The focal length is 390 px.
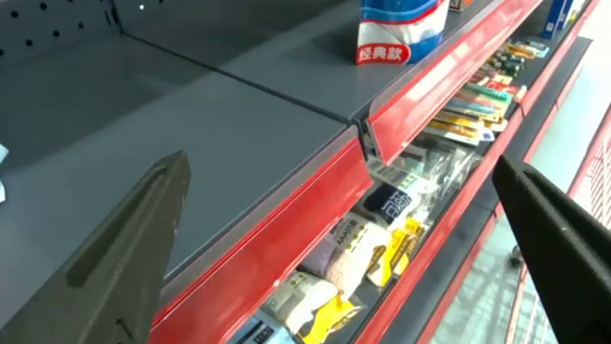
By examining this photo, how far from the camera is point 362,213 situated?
2.199 ft

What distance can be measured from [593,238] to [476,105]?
995 mm

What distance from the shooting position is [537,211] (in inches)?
4.01

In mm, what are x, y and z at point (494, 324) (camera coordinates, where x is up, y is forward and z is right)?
(-442, 1122, 550)

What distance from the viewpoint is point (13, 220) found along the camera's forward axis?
0.230m

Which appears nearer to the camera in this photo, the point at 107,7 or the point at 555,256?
the point at 555,256

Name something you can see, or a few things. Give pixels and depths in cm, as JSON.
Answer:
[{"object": "grey top shelf board", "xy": [171, 105], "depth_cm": 31.7}]

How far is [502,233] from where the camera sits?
4.466 ft

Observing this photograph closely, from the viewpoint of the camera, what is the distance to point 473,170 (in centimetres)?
85.4

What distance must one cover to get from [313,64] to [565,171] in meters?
1.657

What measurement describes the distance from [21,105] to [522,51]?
1347mm

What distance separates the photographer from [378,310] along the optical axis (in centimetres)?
63.4

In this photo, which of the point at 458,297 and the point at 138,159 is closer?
the point at 138,159

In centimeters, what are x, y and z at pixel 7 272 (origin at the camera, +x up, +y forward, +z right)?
(-5.1, 20.3, -15.2)

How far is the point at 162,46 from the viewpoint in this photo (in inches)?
15.81

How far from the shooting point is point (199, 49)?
0.389 metres

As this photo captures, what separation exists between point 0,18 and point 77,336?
401 millimetres

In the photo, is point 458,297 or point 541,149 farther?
point 541,149
